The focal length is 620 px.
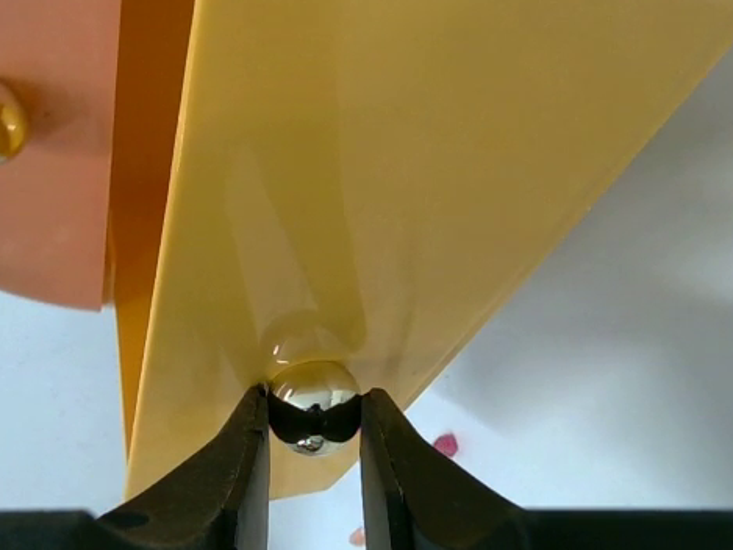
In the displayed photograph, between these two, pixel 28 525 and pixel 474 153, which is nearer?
pixel 28 525

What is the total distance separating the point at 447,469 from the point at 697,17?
0.074 metres

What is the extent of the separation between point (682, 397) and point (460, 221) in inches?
5.78

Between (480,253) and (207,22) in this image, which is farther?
(480,253)

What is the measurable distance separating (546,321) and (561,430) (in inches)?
1.87

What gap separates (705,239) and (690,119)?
0.040m

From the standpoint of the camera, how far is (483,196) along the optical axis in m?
0.108

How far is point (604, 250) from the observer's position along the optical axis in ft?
0.800

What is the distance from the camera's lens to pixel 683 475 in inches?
8.41

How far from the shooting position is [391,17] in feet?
0.248

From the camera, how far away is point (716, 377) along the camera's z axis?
20.3 cm

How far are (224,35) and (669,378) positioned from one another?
20.1 centimetres

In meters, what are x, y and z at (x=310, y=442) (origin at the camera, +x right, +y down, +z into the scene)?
(-0.013, 0.038, 0.136)

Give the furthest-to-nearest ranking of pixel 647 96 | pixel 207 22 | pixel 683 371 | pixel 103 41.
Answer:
1. pixel 683 371
2. pixel 103 41
3. pixel 647 96
4. pixel 207 22

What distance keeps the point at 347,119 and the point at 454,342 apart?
0.248 feet

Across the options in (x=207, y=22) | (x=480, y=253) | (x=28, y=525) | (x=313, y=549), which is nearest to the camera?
(x=28, y=525)

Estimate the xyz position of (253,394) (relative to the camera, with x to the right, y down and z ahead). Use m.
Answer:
(-0.025, 0.027, 0.134)

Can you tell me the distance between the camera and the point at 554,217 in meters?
0.118

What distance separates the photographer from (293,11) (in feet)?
0.238

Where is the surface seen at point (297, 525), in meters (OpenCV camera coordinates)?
(-0.066, 0.241, 0.574)

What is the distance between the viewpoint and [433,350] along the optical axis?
5.82 inches

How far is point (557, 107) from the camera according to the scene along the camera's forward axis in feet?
0.313

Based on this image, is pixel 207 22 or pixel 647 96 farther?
pixel 647 96
